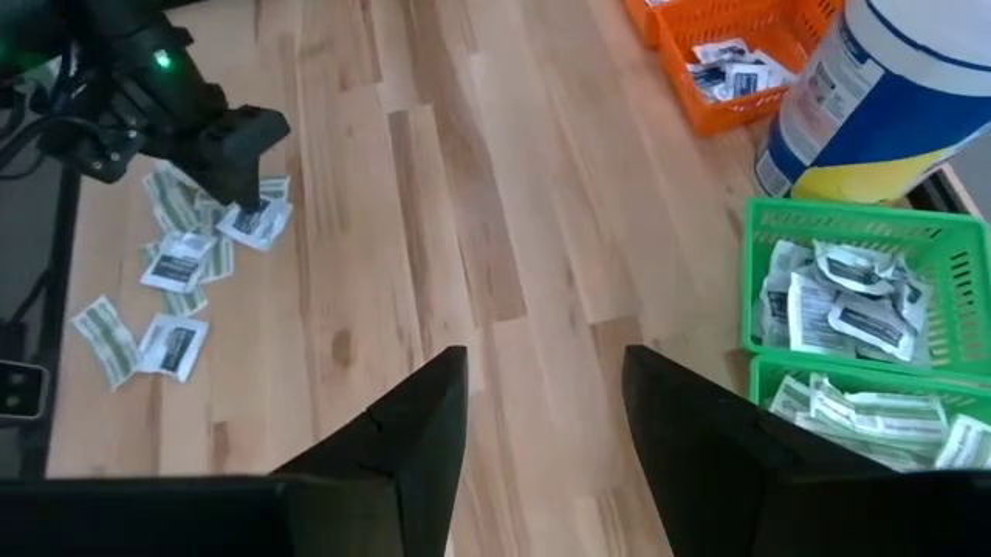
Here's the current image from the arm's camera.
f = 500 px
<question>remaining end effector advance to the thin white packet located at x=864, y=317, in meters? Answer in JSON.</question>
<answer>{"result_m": 0.205}</answer>
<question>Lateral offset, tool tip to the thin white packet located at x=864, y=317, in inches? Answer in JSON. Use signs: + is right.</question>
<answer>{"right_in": 9.0}</answer>
